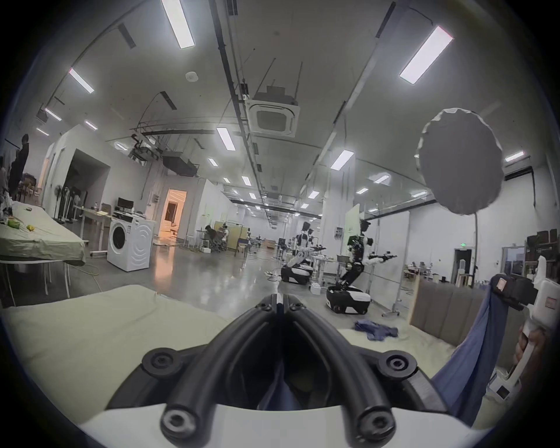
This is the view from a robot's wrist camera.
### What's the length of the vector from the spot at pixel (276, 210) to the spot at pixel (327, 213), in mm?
2730 mm

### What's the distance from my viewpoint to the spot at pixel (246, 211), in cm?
830.5 cm

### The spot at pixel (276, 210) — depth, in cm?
827.0 cm

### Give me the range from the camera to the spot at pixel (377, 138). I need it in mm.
4984 mm

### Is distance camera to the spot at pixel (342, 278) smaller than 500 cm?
yes

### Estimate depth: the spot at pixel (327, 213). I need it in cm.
650.7 cm

